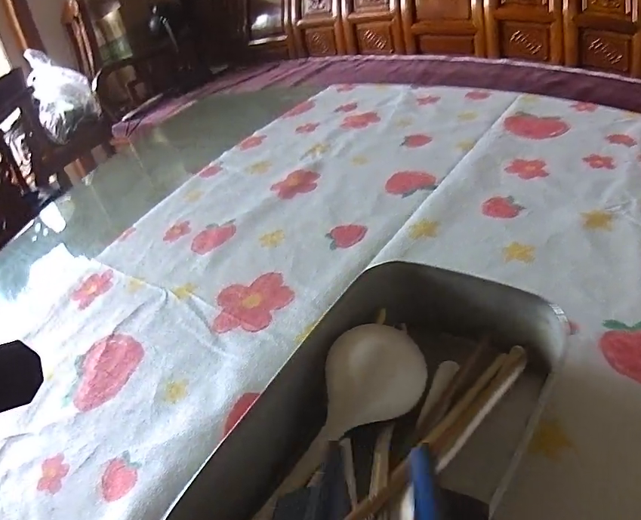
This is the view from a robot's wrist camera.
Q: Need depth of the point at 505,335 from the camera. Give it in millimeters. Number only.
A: 249
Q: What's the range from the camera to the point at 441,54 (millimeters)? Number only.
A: 1239
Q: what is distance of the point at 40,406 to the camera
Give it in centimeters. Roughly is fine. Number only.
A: 34
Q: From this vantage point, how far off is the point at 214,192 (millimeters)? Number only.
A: 546
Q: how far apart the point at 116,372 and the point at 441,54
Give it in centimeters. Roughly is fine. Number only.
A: 124
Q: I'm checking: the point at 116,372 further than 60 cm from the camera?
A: No
